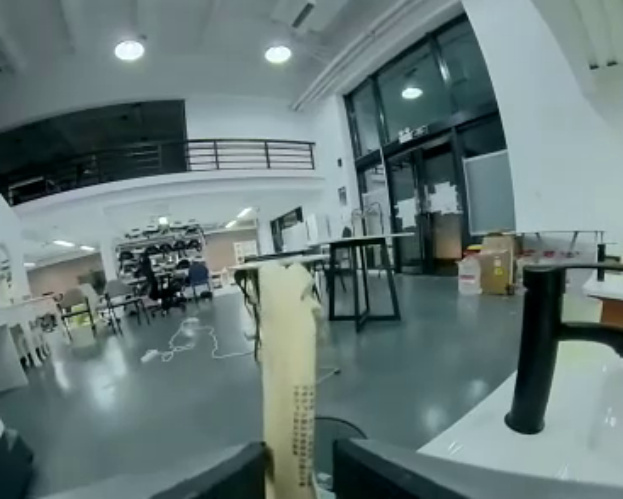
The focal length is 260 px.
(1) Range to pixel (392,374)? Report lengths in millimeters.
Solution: around 1240 millimeters
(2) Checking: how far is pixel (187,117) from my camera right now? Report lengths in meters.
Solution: around 5.794 meters
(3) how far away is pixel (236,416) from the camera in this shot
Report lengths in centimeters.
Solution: around 96.9 centimeters
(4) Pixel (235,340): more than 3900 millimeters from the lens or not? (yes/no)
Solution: no
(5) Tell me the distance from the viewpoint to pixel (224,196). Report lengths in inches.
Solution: around 245.9 inches
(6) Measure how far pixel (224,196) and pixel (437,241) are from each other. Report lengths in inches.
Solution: around 191.9 inches
